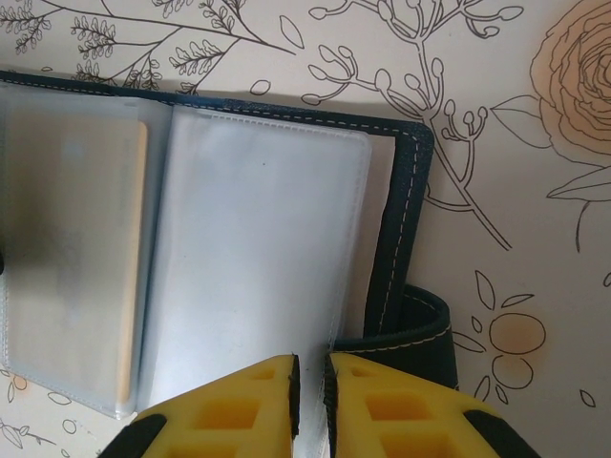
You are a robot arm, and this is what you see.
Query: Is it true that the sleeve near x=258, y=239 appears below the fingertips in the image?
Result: No.
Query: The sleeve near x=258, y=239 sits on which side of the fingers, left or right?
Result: Confirmed: left.
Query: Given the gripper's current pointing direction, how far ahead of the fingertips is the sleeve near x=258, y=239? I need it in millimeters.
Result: 21 millimeters.
